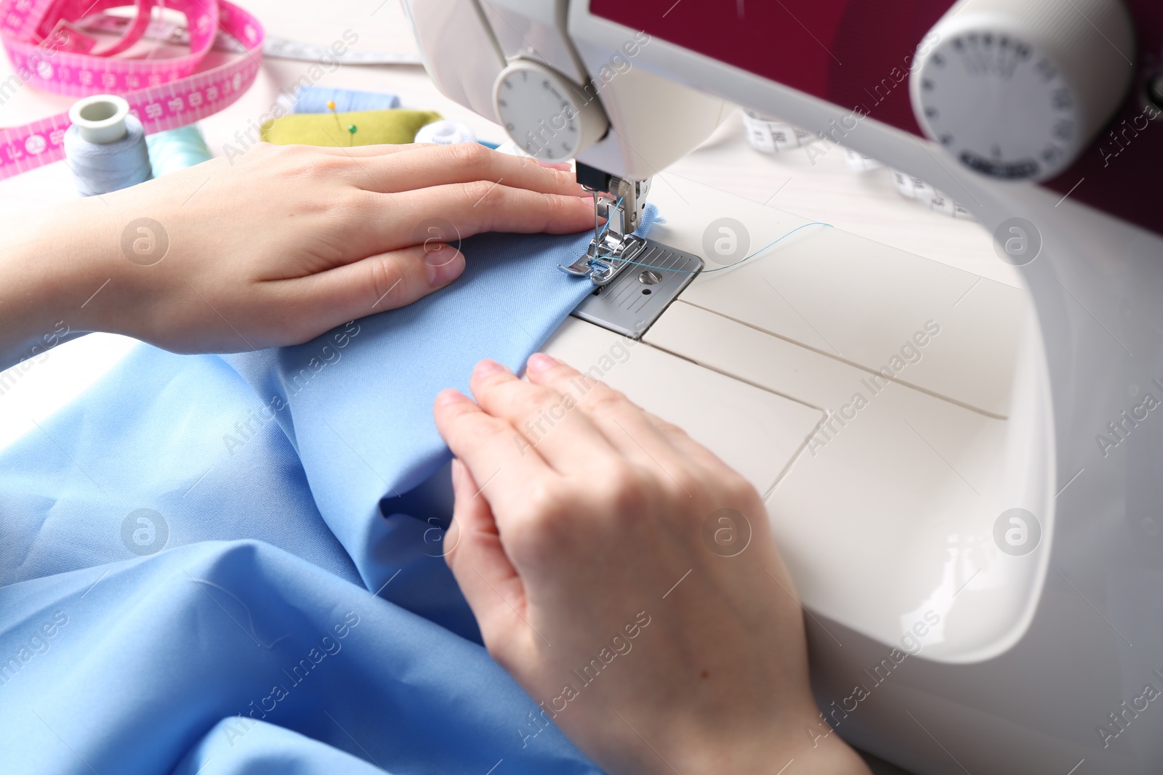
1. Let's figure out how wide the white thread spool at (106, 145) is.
Approx. 1.3 inches.
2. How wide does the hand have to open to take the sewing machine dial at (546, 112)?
Approx. 1.2 inches.
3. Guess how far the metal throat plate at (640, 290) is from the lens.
Approx. 15.3 inches.
